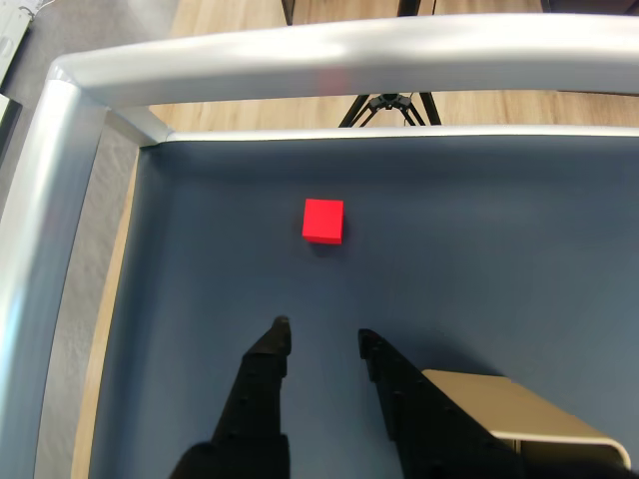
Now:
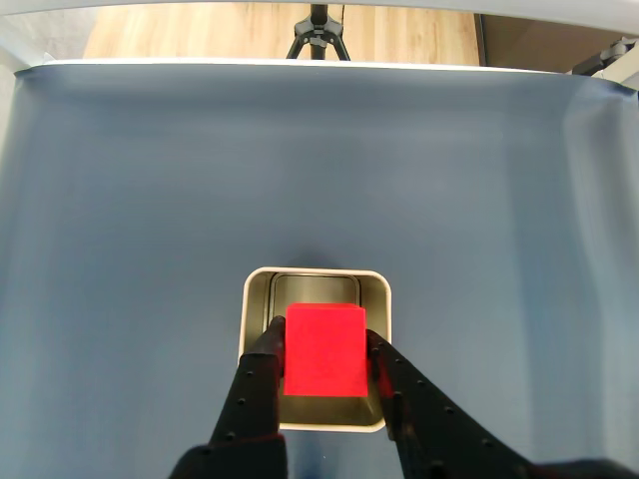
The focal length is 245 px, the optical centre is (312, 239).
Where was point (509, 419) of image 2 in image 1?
out of view
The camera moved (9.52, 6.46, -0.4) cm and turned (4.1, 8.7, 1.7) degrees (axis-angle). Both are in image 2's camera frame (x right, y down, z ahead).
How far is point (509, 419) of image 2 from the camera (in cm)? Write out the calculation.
Same point in image 1: out of view, so can't triangulate
Depth ≈ 19.0 cm
